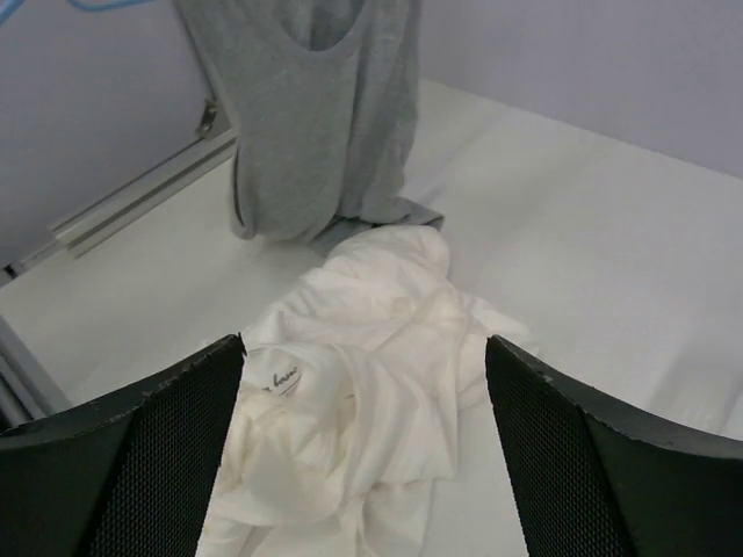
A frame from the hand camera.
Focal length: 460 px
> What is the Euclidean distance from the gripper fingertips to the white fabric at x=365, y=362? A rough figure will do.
My estimate: 0.23 m.
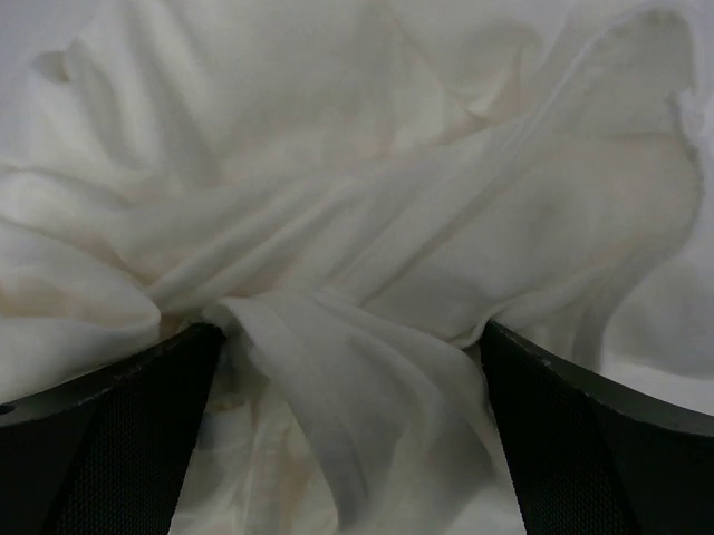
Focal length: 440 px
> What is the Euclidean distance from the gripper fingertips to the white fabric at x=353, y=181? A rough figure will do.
My estimate: 0.05 m.
